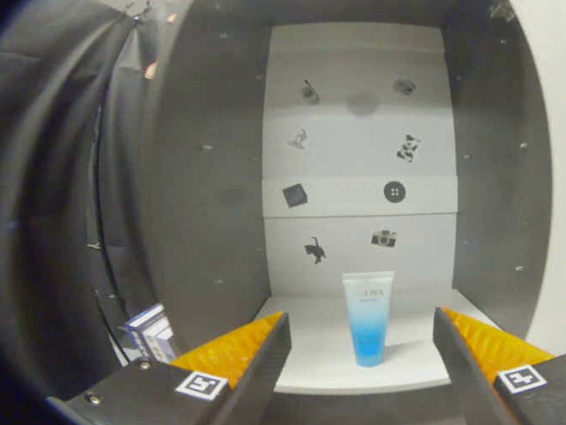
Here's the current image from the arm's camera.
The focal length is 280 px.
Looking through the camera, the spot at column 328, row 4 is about 355 millimeters away.
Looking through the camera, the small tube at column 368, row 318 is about 245 millimeters away.
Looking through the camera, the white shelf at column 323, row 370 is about 255 millimeters away.
